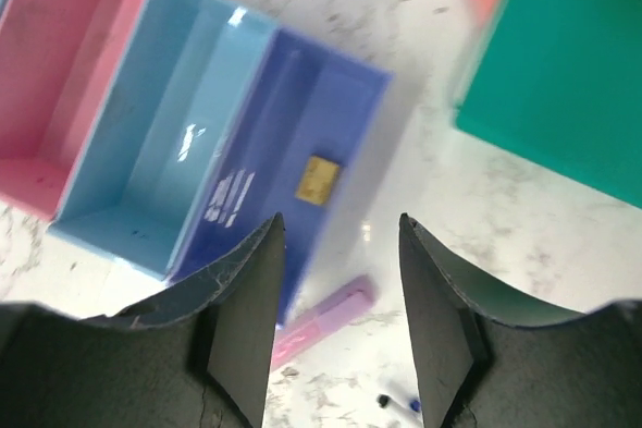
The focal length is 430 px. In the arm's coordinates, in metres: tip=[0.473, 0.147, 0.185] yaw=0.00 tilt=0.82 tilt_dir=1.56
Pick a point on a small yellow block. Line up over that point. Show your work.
Small yellow block: at (320, 176)
Where the gripper would land: (339, 187)
Gap right in the image ≈ -0.014 m
Gap up in the image ≈ 0.008 m
Image right, in the arm's axes = (cos(yaw), sin(yaw)) = (cos(0.00), sin(0.00)) = (1.000, 0.000)
Image up, in the arm's axes = (-sin(yaw), cos(yaw)) = (0.000, 1.000)
Move = gap right · image right + gap up · image up = -0.014 · (1.000, 0.000) + 0.008 · (0.000, 1.000) = (-0.014, 0.008) m
Goal = tip + move = (0.473, 0.147) + (-0.014, 0.008) = (0.459, 0.155) m
Length of the move = √((-0.014)² + 0.008²) = 0.016 m
Lined up before the move (within 0.02 m)? 0.016 < 0.02, so yes
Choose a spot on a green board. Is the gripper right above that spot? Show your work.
Green board: at (583, 89)
Where the gripper would land: (339, 187)
Gap right in the image ≈ 0.164 m
Gap up in the image ≈ 0.066 m
Image right, in the arm's axes = (cos(yaw), sin(yaw)) = (cos(0.00), sin(0.00)) = (1.000, 0.000)
Image up, in the arm's axes = (-sin(yaw), cos(yaw)) = (0.000, 1.000)
Move = gap right · image right + gap up · image up = 0.164 · (1.000, 0.000) + 0.066 · (0.000, 1.000) = (0.164, 0.066) m
Goal = tip + move = (0.473, 0.147) + (0.164, 0.066) = (0.637, 0.213) m
Length of the move = √(0.164² + 0.066²) = 0.177 m
Lined up (within 0.02 m)? 0.177 ≥ 0.02, so no
